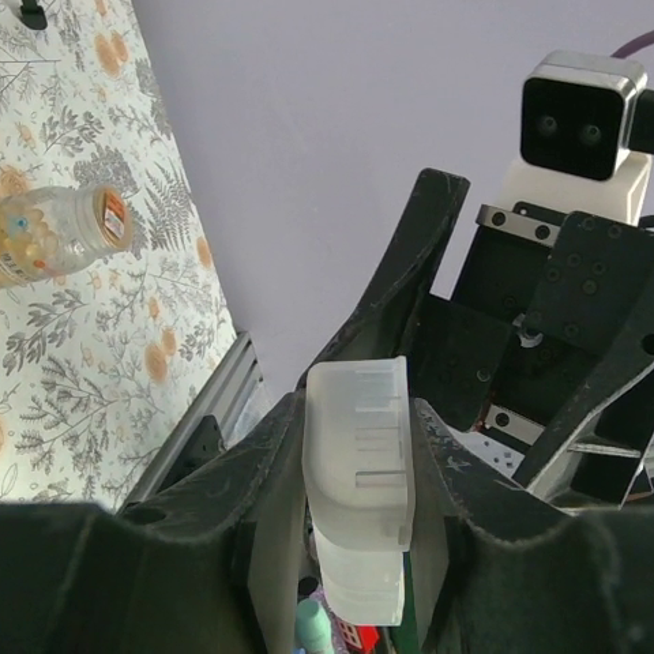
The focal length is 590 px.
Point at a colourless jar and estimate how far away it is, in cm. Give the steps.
Location: (30, 237)
Endpoints: (25, 193), (47, 278)
Span in pixels = √((47 - 25)² + (278 - 193)²) = 88 px
Actual span ≈ 4.7 cm
Distance from the camera = focal length · actual span / span in pixels = 590 · 4.7 / 88 = 31.5 cm
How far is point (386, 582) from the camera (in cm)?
13.9
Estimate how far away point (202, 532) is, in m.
0.062
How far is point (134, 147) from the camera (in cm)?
59.0
